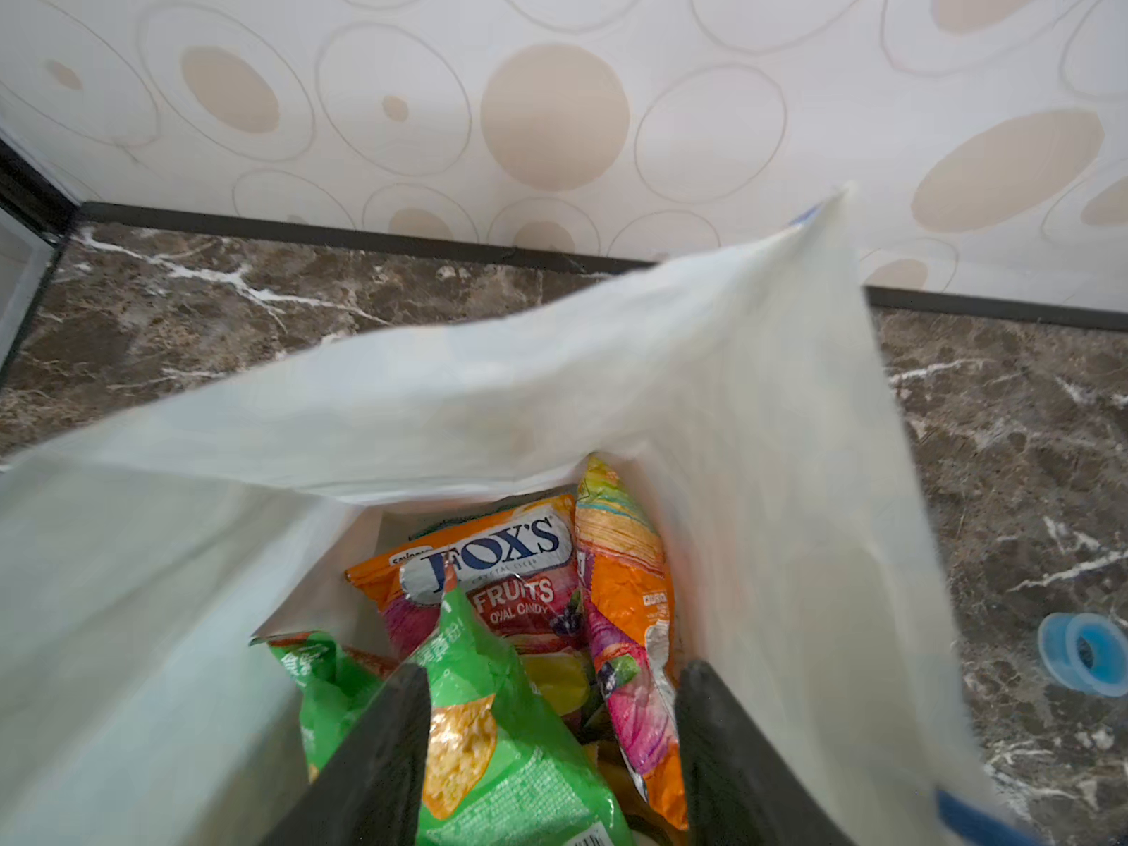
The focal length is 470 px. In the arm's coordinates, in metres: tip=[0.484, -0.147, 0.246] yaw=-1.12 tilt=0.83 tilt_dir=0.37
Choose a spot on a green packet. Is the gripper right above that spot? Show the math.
Green packet: at (503, 770)
Going straight down, the gripper lands at: (524, 657)
Gap right in the picture ≈ -0.007 m
Gap up in the picture ≈ -0.028 m
Picture right, in the arm's axes = (cos(yaw), sin(yaw)) = (cos(-1.12), sin(-1.12)) = (0.436, -0.900)
Picture up, in the arm's axes = (-sin(yaw), cos(yaw)) = (0.900, 0.436)
Move = gap right × picture right + gap up × picture up = -0.007 × (0.436, -0.900) + (-0.028) × (0.900, 0.436) = (-0.028, -0.006) m
Goal = tip + move = (0.484, -0.147) + (-0.028, -0.006) = (0.456, -0.153) m
Distance to move = √((-0.028)² + (-0.006)²) = 0.029 m
Lined up (within 0.02 m)? 0.029 ≥ 0.02, so no
